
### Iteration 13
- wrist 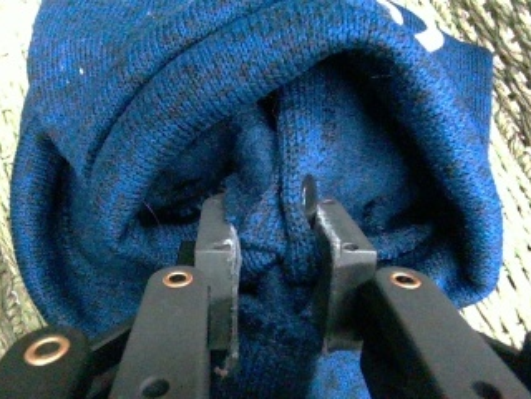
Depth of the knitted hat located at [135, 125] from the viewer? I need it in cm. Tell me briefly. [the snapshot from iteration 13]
Around 7.8 cm.

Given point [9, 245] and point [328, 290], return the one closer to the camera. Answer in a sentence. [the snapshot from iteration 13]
Point [328, 290] is nearer.


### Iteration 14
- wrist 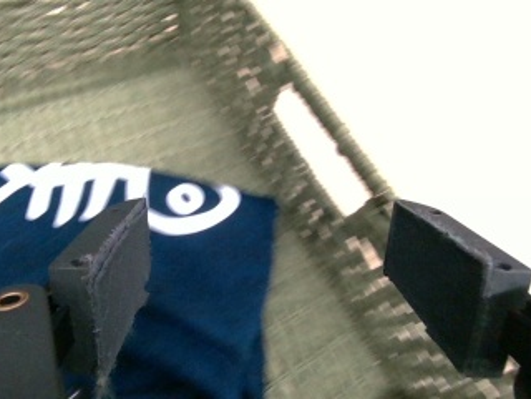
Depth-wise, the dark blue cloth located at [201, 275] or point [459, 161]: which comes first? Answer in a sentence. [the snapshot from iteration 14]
The dark blue cloth located at [201, 275] is nearer.

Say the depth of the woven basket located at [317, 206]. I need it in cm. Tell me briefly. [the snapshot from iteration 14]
Depth: 24.5 cm.

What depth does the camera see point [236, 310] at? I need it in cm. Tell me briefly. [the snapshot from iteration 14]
22.7 cm, roughly.

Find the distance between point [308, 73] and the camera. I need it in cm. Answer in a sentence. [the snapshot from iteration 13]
I'd say 8.7 cm.

